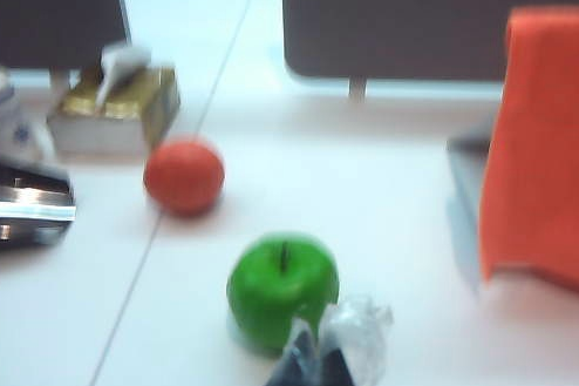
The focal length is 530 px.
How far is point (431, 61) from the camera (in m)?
0.729
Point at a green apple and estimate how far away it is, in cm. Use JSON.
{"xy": [283, 280], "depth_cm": 36.2}
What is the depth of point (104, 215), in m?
0.512
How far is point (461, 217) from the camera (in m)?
0.538
